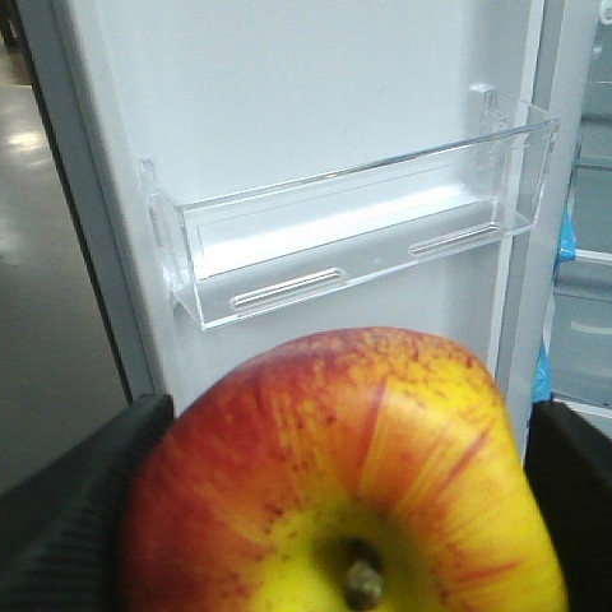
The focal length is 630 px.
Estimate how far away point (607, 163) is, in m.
1.019
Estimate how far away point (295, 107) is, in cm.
41.7
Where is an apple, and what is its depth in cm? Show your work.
Location: (344, 474)
Opposite edges: (139, 469), (522, 469)
Size in pixels = 522 - 139 = 383 px
Physical size ≈ 5.4 cm
Distance = focal length * physical size / size in pixels = 630 * 5.4 / 383 = 8.9 cm
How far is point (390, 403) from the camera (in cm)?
8.9
